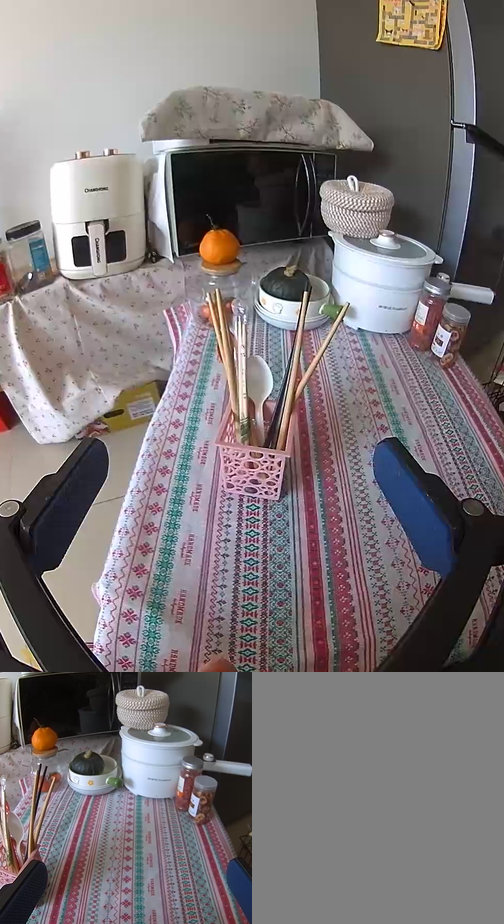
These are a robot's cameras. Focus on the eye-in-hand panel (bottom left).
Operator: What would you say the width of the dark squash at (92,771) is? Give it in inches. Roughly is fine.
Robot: 4 in
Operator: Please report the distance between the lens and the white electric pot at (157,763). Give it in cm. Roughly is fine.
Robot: 57 cm
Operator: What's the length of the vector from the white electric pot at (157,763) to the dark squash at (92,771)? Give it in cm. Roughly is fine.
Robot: 19 cm
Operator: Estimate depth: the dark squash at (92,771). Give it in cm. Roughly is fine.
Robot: 61 cm
